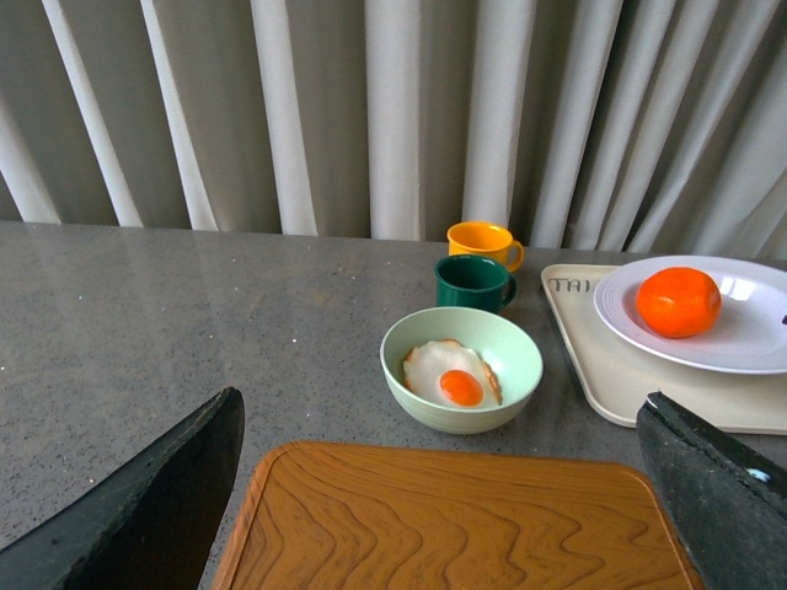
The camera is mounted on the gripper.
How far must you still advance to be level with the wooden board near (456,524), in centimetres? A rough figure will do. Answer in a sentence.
The along-axis distance from the fingertips to the wooden board near (456,524) works out to 12 centimetres.
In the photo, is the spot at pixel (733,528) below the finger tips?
Yes.
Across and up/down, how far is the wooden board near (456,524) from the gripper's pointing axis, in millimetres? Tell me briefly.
Move the gripper 33 millimetres right and 213 millimetres down.
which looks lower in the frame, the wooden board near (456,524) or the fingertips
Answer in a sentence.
In the frame, the wooden board near (456,524) appears lower than the fingertips.
